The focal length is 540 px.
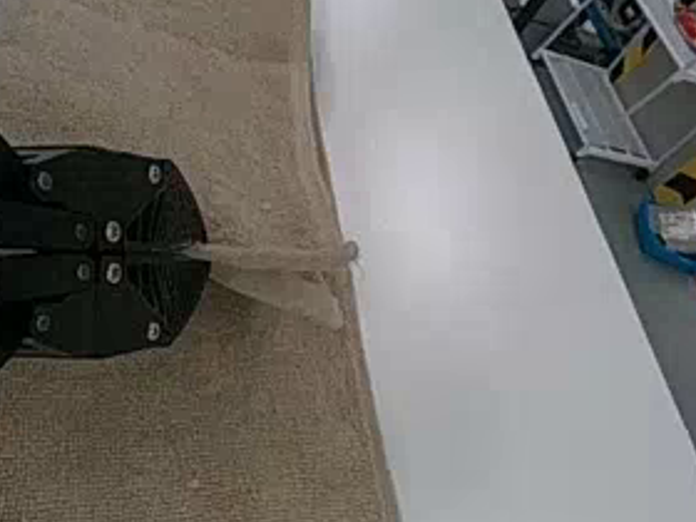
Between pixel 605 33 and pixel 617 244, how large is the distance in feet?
3.850

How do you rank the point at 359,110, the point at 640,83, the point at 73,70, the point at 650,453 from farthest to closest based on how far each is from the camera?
the point at 640,83
the point at 359,110
the point at 650,453
the point at 73,70

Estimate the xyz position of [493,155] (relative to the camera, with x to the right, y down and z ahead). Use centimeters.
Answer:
(11.9, -8.6, 43.0)

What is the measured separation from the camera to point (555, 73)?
2123 millimetres

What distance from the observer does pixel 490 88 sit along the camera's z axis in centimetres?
48.0

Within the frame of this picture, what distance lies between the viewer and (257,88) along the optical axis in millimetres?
338

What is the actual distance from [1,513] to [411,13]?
469 mm

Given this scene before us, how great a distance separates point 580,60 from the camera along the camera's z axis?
7.921 ft

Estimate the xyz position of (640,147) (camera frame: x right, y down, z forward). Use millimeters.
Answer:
(1185, -459, 2088)

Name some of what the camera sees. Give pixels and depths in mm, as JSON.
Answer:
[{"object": "towel", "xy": [175, 438], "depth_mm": 230}]

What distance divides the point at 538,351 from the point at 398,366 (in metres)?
0.105

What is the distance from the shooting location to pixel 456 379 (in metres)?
0.310

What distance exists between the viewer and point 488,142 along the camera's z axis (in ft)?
1.436

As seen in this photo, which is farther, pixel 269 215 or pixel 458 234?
pixel 458 234

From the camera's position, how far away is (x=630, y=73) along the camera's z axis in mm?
2245

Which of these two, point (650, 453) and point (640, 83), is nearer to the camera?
point (650, 453)

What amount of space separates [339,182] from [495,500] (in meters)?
0.208

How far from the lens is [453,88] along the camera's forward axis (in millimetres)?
458
